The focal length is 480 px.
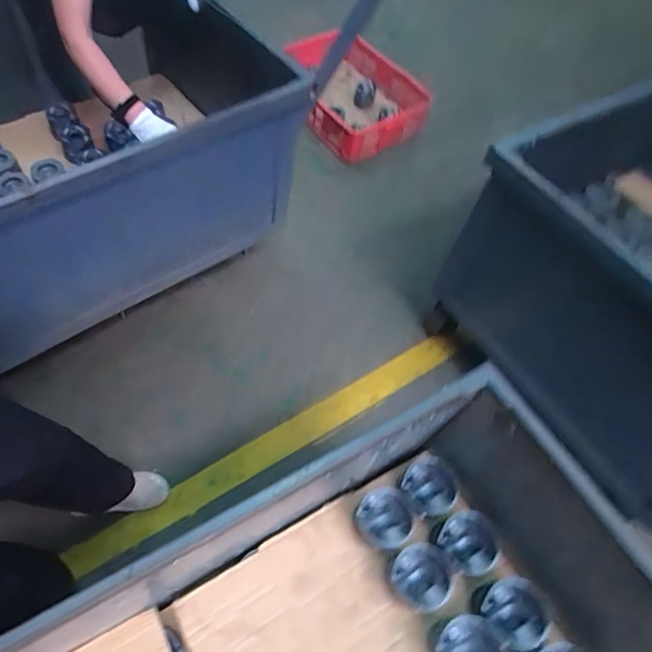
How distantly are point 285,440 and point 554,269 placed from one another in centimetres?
76.5

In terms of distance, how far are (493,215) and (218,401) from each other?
0.86 meters

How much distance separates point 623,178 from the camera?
1.48m

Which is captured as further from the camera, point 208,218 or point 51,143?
point 51,143

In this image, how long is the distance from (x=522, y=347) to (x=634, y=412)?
273 millimetres

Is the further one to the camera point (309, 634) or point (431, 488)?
point (431, 488)

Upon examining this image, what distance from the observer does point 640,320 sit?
103.7cm

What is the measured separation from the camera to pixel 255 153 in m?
1.09

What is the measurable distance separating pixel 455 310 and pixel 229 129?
79.5 centimetres

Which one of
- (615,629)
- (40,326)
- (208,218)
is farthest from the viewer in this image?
(208,218)

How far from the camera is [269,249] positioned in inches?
68.55

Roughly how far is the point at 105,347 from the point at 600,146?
153.5cm

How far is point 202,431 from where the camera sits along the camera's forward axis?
132.3 cm

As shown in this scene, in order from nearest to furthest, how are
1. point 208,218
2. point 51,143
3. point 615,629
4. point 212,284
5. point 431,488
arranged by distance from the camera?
1. point 615,629
2. point 431,488
3. point 208,218
4. point 51,143
5. point 212,284

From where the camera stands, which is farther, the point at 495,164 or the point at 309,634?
the point at 495,164

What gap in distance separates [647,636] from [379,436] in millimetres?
417

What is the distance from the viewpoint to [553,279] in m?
1.14

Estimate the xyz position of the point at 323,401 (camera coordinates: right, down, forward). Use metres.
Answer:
(-0.017, 0.210, 1.353)

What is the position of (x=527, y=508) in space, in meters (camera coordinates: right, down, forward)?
(0.299, 0.277, 0.787)

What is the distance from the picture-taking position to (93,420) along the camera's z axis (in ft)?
4.17

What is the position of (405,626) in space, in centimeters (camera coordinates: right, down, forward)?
(12.0, 48.1, 80.5)

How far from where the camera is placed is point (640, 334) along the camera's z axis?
3.444ft

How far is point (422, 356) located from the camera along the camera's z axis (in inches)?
58.66
